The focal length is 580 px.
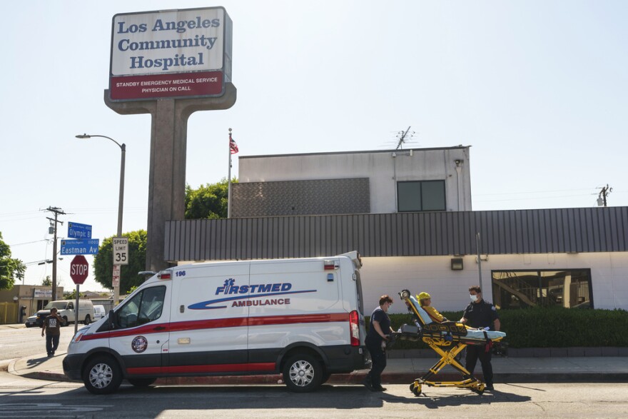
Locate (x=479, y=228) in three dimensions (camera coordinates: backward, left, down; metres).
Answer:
(-16.22, -4.63, 0.52)

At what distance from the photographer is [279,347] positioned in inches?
413

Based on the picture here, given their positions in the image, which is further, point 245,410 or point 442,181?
point 442,181

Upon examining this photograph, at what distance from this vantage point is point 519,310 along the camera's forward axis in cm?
1522

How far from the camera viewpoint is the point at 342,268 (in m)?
10.7

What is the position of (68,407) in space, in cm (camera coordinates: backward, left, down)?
(-927, 392, 317)

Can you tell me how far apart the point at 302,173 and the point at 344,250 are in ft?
19.0

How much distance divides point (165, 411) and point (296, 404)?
6.58ft

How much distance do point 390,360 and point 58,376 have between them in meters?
8.12

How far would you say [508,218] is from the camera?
53.1ft

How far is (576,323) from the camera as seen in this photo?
1472cm

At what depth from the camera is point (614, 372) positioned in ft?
38.6

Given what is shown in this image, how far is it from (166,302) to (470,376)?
5.76 metres

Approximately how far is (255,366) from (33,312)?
57792 millimetres

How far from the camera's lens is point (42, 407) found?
938 centimetres

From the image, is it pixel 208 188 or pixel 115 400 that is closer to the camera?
pixel 115 400

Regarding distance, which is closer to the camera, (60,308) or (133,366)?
(133,366)

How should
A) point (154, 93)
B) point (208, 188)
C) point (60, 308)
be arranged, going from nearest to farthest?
1. point (154, 93)
2. point (60, 308)
3. point (208, 188)

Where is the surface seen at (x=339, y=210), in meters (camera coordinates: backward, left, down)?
(-21.06, -0.92, 0.05)

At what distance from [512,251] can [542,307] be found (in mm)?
1759

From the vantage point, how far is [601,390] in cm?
1011

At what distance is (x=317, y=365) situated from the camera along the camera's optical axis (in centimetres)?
1038

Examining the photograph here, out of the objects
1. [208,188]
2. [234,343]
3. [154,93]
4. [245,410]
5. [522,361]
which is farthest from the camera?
[208,188]
